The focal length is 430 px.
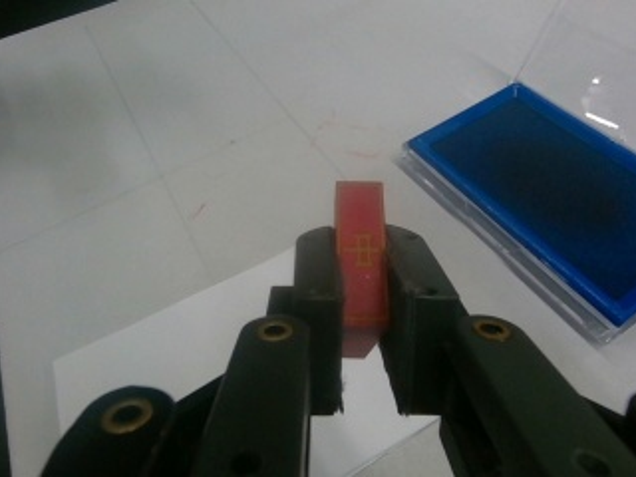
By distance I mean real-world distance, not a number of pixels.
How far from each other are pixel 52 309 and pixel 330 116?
0.20 metres

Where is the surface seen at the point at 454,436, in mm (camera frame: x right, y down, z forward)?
(23, 33, 71)

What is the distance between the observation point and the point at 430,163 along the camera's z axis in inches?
9.10

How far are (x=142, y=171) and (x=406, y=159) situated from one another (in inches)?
6.46

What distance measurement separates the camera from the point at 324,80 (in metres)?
0.30

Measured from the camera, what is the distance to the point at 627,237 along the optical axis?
0.19 m

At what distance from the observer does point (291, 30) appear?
346mm

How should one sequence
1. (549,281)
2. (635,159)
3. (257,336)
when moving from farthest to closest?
1. (635,159)
2. (549,281)
3. (257,336)

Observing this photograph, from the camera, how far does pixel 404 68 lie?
30.3 cm

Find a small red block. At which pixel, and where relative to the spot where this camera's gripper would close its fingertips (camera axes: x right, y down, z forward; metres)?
(362, 255), offset (0.001, -0.003, -0.018)

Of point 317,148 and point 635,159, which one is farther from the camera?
point 317,148

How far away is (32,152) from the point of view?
296mm

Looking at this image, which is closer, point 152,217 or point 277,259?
point 277,259

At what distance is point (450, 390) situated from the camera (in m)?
0.07

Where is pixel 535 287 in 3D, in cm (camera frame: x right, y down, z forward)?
(10.1, 2.3, 20.0)

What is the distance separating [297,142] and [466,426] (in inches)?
8.96

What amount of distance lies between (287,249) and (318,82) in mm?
139

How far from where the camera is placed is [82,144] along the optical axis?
0.967ft
